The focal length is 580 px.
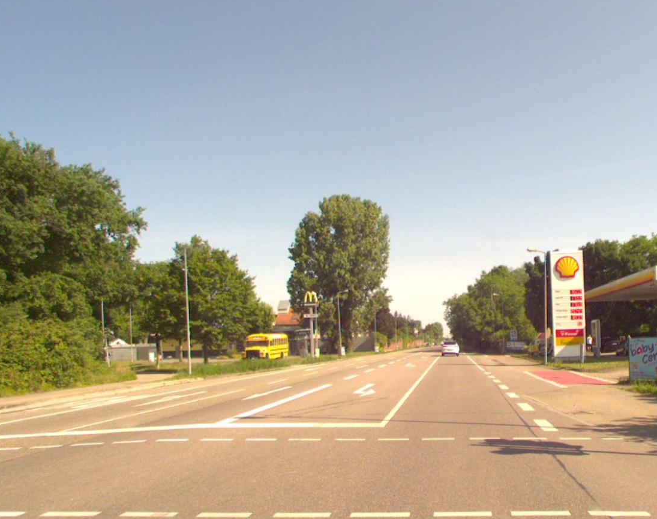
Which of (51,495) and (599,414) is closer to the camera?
(51,495)

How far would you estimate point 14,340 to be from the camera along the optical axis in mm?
28992

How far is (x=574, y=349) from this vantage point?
3427 centimetres

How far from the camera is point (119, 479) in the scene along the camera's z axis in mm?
6910

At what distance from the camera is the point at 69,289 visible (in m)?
39.7

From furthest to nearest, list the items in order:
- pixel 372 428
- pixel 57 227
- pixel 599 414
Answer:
pixel 57 227, pixel 599 414, pixel 372 428

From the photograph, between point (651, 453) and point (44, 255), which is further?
point (44, 255)

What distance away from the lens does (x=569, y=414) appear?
36.0ft

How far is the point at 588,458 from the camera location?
22.0 ft

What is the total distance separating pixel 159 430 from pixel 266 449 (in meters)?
3.46

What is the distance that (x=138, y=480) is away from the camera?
22.7 ft

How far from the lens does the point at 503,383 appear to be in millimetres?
19595

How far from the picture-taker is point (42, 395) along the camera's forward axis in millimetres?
25020

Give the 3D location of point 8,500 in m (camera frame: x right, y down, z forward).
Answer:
(-3.09, 2.39, 6.22)

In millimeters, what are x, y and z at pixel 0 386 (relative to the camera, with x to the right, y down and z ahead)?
(-13080, 5333, 26469)

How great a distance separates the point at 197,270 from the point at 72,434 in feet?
107

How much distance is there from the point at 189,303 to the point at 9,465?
35.9m

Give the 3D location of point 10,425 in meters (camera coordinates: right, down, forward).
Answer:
(-7.18, 3.91, 14.80)

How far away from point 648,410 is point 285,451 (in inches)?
309

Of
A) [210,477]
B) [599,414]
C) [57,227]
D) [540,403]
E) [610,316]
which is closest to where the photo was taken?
[210,477]

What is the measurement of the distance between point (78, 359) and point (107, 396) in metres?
6.78

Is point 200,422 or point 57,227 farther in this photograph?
point 57,227

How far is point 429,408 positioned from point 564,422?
3.43m
